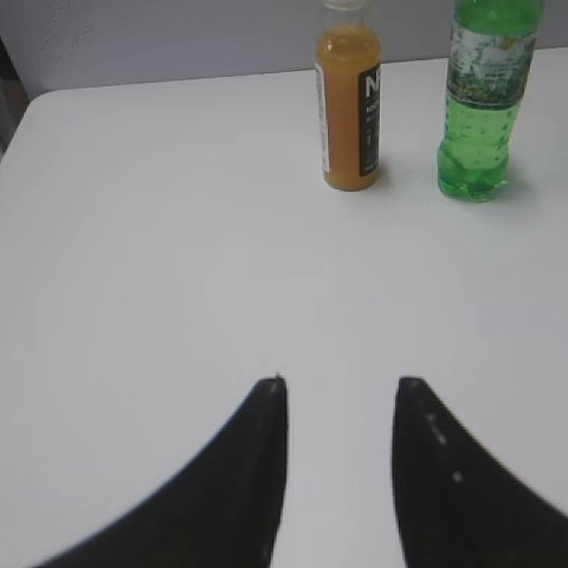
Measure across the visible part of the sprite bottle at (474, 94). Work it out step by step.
Actual size ≈ 5.1 cm
Edge pixels: (447, 89), (518, 102)
Size in pixels = √((518 - 447)² + (102 - 89)²) = 72 px
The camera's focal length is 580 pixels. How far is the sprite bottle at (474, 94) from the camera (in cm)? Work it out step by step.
Distance from the camera = focal length · actual size / size in pixels = 580 · 5.1 / 72 = 41.1 cm
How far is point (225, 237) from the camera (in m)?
0.462
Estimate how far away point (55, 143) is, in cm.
55.2
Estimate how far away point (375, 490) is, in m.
0.323
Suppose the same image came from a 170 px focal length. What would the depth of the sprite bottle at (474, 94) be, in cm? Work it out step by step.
Distance from the camera = focal length · actual size / size in pixels = 170 · 5.1 / 72 = 12.0 cm
